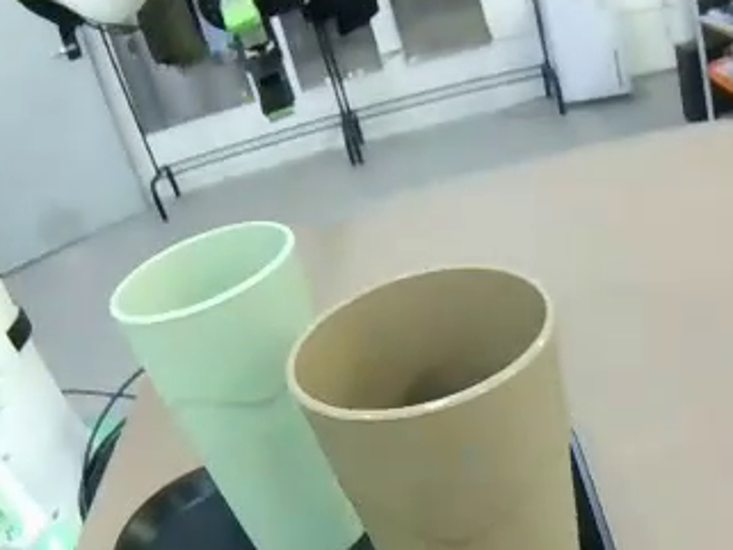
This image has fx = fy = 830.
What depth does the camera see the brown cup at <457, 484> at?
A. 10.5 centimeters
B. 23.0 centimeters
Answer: B
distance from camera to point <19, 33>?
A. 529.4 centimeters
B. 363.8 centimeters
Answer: B
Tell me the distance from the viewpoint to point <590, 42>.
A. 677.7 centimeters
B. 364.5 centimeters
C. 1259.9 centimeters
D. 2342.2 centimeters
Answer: B
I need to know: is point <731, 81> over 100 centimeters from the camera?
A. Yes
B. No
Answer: A
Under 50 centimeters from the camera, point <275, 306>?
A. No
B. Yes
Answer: B
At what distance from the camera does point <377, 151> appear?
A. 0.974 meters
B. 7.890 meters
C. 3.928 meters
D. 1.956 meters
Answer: C
